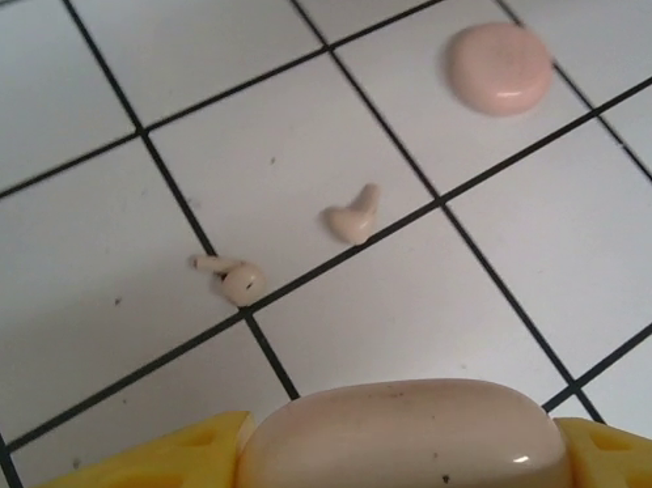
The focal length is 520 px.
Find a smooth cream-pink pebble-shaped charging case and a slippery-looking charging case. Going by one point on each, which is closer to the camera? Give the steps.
Smooth cream-pink pebble-shaped charging case: at (499, 60), depth: about 24.6 cm
Slippery-looking charging case: at (423, 472), depth: about 7.1 cm
Comparison: 7.1 < 24.6
Closer: slippery-looking charging case
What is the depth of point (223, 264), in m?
0.216
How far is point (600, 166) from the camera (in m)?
0.256
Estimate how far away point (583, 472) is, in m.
0.073
